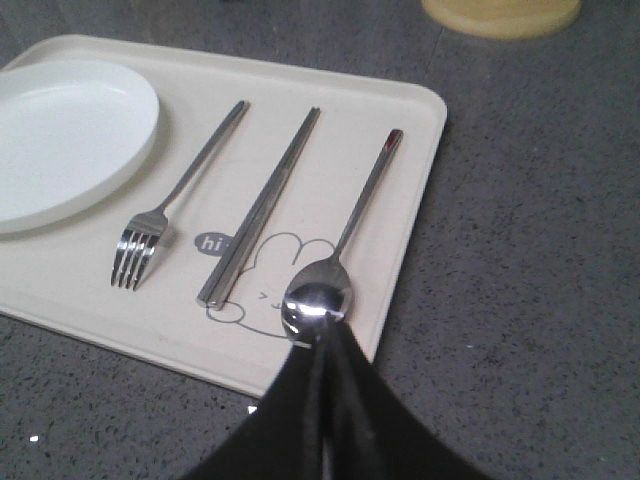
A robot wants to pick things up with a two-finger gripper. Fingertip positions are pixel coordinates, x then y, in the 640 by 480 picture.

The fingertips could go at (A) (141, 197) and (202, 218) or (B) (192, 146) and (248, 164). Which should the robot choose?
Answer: A

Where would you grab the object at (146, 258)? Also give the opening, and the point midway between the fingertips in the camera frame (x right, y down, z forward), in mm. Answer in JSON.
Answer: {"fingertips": [[156, 197], [193, 205]], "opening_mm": 28, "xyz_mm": [-94, -18, 325]}

